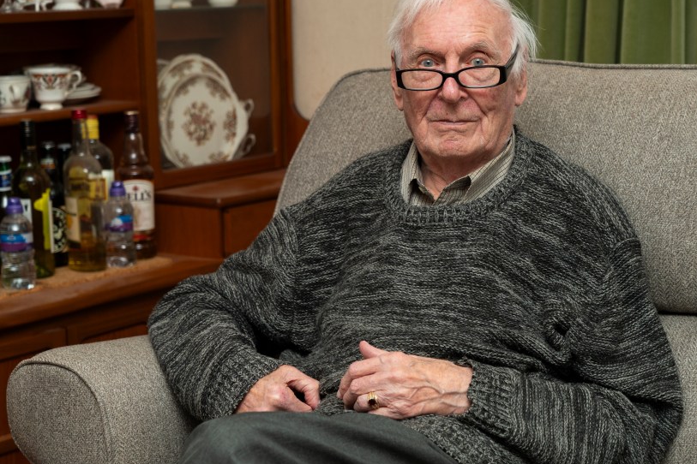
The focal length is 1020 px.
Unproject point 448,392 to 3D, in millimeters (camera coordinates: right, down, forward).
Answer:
(133, 213, 1350)

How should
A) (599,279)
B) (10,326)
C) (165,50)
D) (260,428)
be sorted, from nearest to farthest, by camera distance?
(260,428)
(599,279)
(10,326)
(165,50)

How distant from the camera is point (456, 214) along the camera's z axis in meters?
1.52

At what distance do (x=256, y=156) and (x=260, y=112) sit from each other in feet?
0.43

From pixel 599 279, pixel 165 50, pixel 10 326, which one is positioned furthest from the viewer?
pixel 165 50

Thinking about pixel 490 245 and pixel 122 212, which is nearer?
pixel 490 245

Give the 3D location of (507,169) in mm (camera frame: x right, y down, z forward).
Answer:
(244, -95, 1559)

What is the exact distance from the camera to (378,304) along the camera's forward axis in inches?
60.2

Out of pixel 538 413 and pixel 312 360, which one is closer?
pixel 538 413

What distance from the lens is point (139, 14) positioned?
8.47 feet

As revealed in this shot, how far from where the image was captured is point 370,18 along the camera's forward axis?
2954 mm

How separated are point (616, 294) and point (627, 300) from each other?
2 centimetres

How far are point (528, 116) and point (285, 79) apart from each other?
144cm

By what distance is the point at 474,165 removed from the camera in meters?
1.61

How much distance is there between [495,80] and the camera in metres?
1.56

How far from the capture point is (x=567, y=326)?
56.8 inches

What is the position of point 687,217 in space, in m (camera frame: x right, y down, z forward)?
(0.50, -0.02, 1.50)

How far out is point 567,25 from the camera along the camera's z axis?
2.30 m

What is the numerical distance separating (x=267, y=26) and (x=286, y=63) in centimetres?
12

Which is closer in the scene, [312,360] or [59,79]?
[312,360]

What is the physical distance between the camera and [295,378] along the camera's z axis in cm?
150

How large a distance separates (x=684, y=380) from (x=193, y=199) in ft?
4.87

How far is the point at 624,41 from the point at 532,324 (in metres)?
0.99
